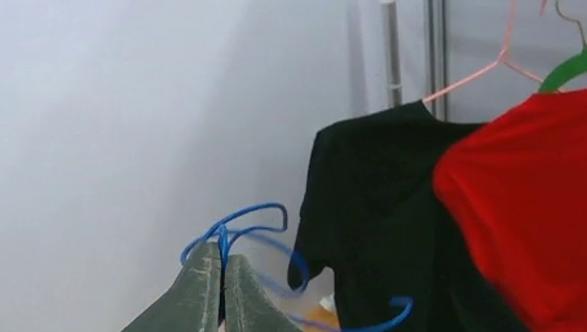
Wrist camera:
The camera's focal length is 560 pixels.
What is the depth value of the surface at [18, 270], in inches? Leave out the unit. 24.4
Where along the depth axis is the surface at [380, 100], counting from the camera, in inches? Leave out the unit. 38.2
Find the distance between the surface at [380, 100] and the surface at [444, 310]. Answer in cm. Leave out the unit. 35.5
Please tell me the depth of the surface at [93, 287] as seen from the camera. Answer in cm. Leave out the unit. 69.7
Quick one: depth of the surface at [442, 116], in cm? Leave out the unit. 108.1
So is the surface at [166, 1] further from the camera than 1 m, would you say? No.
